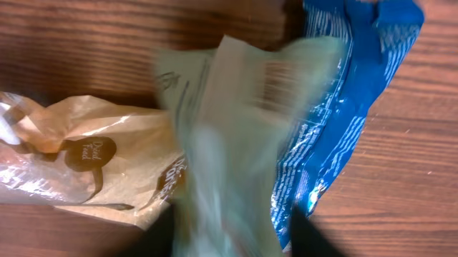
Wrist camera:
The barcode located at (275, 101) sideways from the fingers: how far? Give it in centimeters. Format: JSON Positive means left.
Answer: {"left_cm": -2.2}
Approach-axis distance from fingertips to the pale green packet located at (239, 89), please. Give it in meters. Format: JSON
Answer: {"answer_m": 0.031}
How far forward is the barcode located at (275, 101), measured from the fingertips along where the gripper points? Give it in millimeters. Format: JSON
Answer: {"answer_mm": 30}
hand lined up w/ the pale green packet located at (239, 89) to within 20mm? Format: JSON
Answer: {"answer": false}
